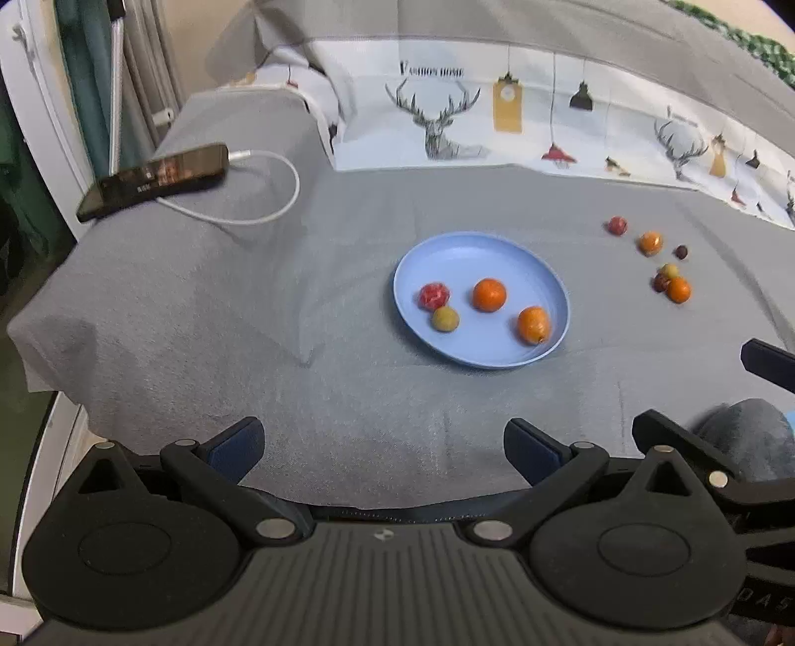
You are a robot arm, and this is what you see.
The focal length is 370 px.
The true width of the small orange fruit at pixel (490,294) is 3.7 centimetres.
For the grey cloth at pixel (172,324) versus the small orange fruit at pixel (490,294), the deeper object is the small orange fruit.
